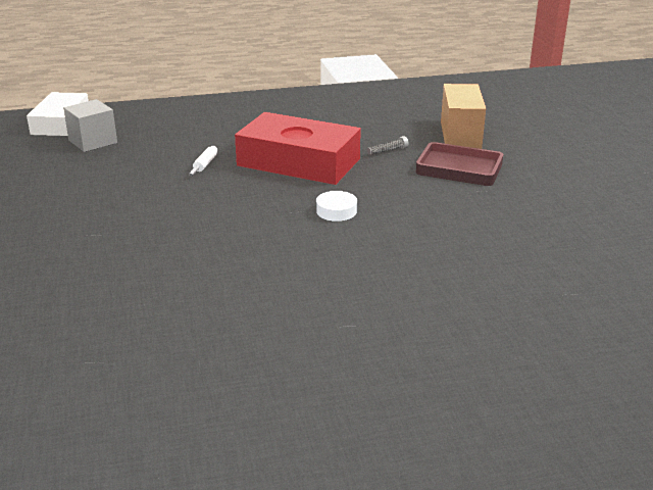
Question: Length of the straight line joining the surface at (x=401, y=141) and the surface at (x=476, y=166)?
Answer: about 8.4 centimeters

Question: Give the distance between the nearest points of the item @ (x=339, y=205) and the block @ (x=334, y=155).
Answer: about 3.5 centimeters

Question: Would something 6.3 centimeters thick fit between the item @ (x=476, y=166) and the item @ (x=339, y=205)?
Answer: yes

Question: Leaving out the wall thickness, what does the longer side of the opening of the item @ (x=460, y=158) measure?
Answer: about 6.9 centimeters

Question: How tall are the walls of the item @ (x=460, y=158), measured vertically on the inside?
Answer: about 0.8 centimeters

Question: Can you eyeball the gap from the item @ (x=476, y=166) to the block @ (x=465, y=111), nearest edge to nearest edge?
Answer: about 1.3 centimeters

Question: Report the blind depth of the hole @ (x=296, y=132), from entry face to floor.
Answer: about 0.4 centimeters

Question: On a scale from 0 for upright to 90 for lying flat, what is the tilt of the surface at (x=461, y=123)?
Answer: about 0 degrees

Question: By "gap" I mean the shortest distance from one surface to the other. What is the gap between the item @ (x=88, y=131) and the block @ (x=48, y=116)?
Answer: about 1.0 centimeters

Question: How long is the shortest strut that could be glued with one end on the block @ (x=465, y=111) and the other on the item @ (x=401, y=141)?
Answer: about 3.8 centimeters

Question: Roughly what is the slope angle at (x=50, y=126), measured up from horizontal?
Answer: about 90 degrees

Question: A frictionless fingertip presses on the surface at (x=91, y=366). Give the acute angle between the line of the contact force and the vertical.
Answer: about 0 degrees

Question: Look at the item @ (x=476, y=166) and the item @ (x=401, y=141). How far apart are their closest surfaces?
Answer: about 2.1 centimeters

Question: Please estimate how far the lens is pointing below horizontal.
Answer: about 31 degrees

